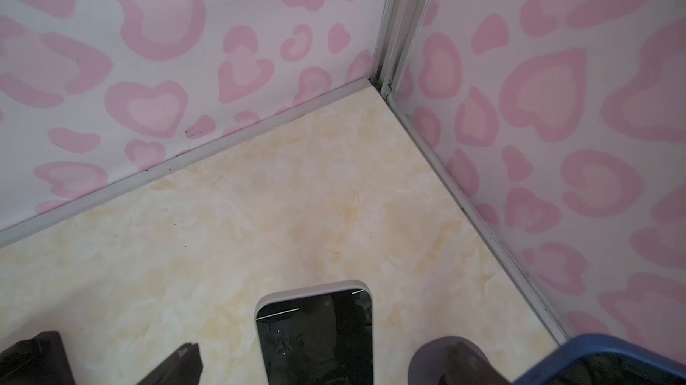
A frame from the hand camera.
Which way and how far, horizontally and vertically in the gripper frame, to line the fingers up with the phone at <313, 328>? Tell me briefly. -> It's 0.2 cm left and 3.8 cm down.
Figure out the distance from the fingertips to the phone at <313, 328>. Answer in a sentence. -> The Euclidean distance from the gripper fingertips to the phone at <313, 328> is 5.8 cm.
